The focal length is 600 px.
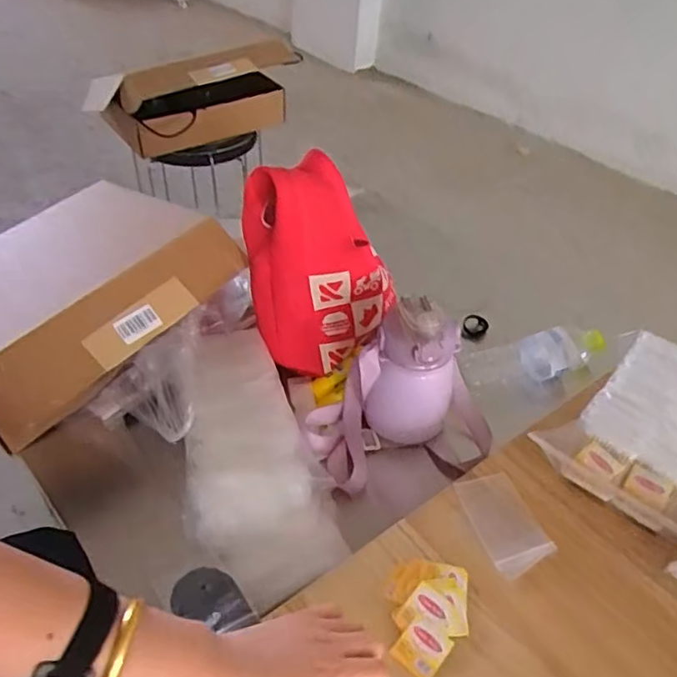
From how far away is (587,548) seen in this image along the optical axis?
605 mm

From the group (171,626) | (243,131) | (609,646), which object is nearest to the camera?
(171,626)

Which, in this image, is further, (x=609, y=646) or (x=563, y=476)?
(x=563, y=476)

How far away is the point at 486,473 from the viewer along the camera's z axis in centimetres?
67.5

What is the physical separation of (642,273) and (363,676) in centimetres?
190.1

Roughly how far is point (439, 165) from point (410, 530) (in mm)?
1631

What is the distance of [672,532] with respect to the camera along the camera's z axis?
61.6 cm

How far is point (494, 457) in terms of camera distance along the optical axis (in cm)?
68.9

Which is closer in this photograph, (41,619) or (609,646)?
(41,619)

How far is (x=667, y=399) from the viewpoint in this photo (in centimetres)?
66.9

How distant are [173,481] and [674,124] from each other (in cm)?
201.6

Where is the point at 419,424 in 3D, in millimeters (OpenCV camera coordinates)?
(98, 105, 734)

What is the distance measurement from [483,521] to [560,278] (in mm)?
1615

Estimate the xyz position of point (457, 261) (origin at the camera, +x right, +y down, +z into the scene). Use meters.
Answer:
(0.238, -0.155, 1.219)

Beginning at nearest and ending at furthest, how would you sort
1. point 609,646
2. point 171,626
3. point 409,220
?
point 171,626 → point 609,646 → point 409,220

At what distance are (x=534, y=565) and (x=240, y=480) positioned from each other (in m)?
0.312

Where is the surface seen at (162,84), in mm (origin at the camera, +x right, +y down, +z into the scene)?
(-333, -479, 1128)

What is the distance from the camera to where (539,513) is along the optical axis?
0.632m

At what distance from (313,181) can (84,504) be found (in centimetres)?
48.0

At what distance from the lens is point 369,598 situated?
0.557m

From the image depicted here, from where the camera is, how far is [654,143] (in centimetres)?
208.2

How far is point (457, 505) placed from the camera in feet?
2.073

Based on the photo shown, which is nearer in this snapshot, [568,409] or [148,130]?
[568,409]
